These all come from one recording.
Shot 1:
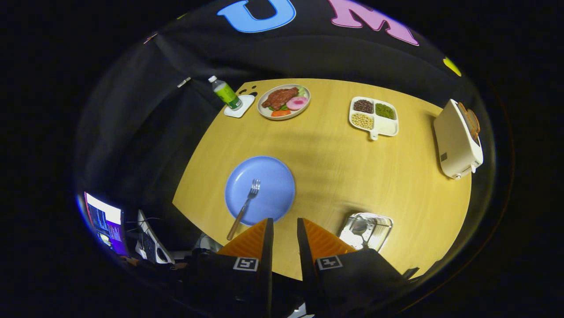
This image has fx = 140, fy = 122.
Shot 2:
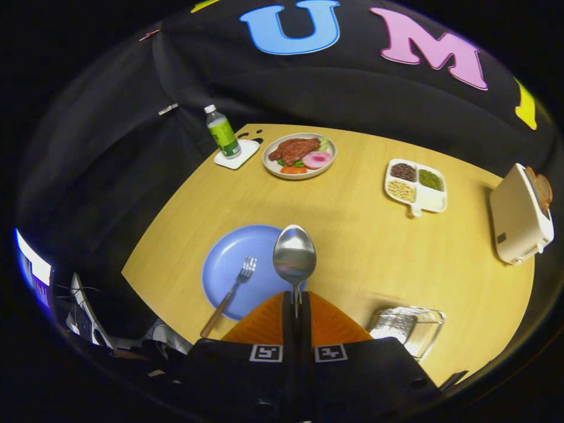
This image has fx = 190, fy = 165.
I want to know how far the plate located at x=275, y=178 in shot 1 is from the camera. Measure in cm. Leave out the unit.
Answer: 38.0
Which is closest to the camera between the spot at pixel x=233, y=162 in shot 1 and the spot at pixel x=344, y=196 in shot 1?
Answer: spot at pixel x=344, y=196 in shot 1
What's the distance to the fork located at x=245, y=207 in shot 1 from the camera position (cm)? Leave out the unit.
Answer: 35.9
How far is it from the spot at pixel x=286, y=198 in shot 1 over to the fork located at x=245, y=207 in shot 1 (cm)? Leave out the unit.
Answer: 11.7
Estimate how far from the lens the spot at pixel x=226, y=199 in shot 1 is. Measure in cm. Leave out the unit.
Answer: 37.4
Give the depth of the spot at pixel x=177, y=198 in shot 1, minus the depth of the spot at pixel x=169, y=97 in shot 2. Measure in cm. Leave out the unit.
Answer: -15.4
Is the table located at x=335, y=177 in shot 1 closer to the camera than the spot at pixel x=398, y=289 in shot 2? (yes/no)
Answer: no
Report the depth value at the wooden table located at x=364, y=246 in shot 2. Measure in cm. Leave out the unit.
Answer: 32.8
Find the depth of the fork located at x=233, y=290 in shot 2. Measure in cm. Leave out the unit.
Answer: 31.5
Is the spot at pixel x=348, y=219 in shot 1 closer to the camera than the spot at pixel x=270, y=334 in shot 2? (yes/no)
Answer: no
